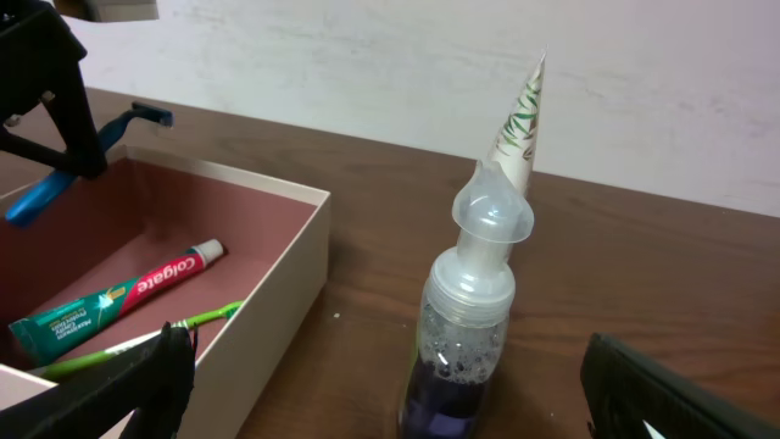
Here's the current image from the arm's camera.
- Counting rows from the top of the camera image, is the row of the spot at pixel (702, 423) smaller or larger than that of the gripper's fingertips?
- The row number is larger for the spot at pixel (702, 423).
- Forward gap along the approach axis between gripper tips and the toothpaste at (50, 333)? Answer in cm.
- Something like 13.4 cm.
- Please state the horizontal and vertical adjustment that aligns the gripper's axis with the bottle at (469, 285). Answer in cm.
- The sideways and vertical offset from the gripper's axis to the bottle at (469, 285) is 3.5 cm to the right and 2.6 cm down.
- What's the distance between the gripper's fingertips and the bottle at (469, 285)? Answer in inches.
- That's about 3.3 in.
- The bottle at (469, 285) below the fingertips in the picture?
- No.
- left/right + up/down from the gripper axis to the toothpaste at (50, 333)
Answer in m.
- It's 0.227 m to the left and 0.110 m down.
